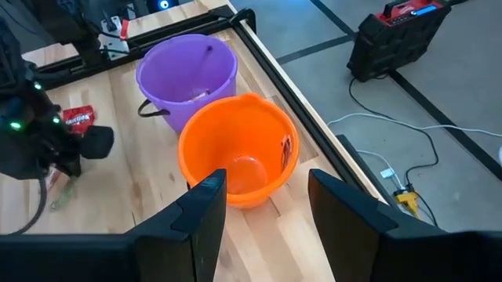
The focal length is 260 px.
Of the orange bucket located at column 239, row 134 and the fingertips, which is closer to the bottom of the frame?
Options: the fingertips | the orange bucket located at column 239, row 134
the fingertips
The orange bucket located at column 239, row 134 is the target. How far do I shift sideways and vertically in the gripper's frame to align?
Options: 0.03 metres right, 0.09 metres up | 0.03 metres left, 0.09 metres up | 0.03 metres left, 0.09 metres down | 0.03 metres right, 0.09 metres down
0.03 metres left, 0.09 metres down
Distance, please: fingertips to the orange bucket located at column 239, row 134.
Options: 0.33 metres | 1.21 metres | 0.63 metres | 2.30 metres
0.33 metres
